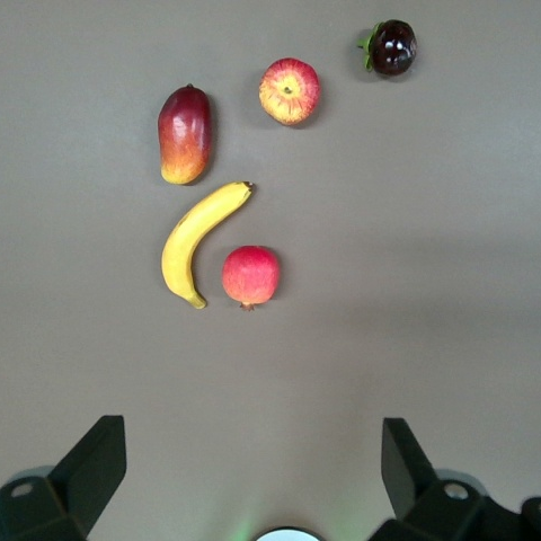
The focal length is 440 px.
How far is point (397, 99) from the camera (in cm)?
56.8
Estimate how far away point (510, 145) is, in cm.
57.1
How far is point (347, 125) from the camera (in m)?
0.578
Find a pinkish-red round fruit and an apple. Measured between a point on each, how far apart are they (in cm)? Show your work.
Pinkish-red round fruit: pixel (250, 269), depth ≈ 55.8 cm
Apple: pixel (291, 83), depth ≈ 51.3 cm
Offset across the image ≈ 22.4 cm
Depth offset = 55.8 - 51.3 = 4.5 cm
Total distance = sqrt(offset across the image^2 + depth offset^2) = sqrt(22.4^2 + 4.5^2) = 22.8 cm
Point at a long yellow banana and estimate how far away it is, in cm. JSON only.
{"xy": [228, 197], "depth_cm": 57.3}
